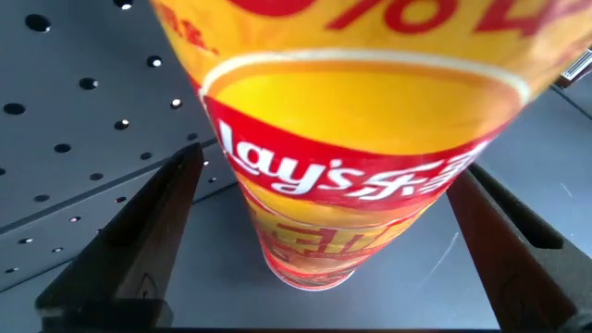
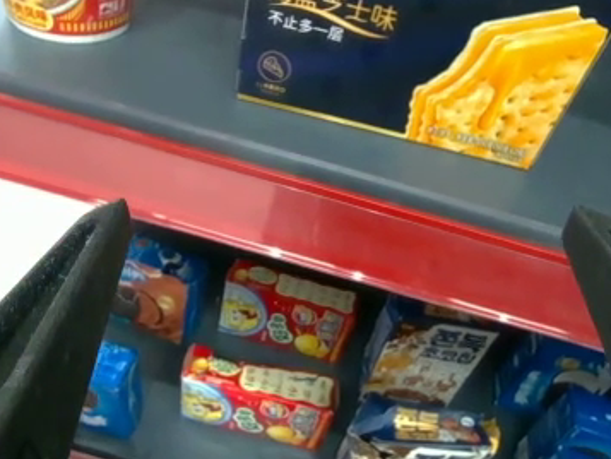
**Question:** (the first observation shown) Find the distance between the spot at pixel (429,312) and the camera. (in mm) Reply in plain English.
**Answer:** I'd estimate 163 millimetres.

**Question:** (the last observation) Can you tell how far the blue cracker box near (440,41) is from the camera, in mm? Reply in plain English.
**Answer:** The depth is 245 millimetres.

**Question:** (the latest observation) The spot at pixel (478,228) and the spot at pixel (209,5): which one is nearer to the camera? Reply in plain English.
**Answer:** Pretty sure it's the spot at pixel (478,228).

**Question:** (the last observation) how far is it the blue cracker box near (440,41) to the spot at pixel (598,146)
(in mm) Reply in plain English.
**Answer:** Just about 138 millimetres.

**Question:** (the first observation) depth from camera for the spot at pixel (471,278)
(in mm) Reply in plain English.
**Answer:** Its depth is about 172 millimetres.

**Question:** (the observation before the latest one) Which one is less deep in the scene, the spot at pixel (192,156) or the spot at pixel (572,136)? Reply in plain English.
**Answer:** Closer: the spot at pixel (192,156)

